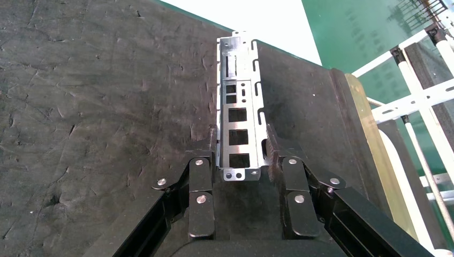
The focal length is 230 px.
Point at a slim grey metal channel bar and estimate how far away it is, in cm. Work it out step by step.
Location: (241, 124)
Endpoints: (216, 106), (263, 106)
Apparent size = 263 - 216 = 47 px
Physical size: about 3.4 cm
Depth = focal length * physical size / apparent size = 230 * 3.4 / 47 = 16.6 cm
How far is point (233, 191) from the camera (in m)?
0.18
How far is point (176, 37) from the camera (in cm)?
20.4
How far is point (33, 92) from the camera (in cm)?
13.1
